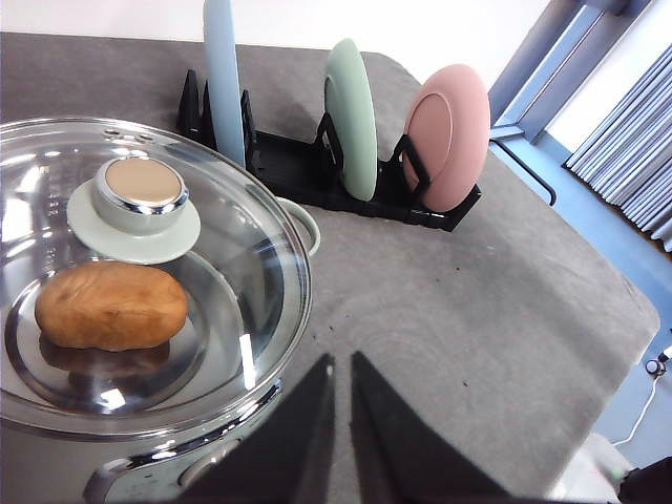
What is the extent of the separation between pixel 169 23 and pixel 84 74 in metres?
0.181

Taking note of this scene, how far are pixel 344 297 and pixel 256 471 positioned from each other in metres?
0.468

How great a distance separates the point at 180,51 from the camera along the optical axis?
2.431ft

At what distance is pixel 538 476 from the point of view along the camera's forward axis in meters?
0.490

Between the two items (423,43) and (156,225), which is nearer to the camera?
(156,225)

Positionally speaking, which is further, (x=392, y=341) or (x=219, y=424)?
(x=392, y=341)

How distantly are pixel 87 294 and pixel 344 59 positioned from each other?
0.362 metres

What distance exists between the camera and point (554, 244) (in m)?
0.854

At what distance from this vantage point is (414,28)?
112.1 cm

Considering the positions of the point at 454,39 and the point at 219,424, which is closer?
the point at 219,424

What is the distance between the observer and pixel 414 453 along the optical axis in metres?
0.081

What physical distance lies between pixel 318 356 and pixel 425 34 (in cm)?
96.5

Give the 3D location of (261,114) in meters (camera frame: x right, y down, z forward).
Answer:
(-0.132, -0.206, 0.721)

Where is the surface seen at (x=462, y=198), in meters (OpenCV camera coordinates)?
(0.154, -0.071, 0.649)

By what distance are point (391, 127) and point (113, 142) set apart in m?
0.605

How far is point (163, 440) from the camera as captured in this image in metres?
0.243

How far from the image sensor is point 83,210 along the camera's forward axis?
264mm

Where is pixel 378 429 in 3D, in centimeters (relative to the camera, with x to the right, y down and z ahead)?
(0.5, 3.3, 8.9)

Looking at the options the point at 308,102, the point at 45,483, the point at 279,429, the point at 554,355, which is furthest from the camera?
the point at 308,102

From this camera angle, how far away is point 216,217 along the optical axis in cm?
39.8

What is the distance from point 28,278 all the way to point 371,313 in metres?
0.327

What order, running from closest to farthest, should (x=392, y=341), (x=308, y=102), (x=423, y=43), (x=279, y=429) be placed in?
(x=279, y=429)
(x=392, y=341)
(x=308, y=102)
(x=423, y=43)

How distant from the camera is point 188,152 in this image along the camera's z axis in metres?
0.375
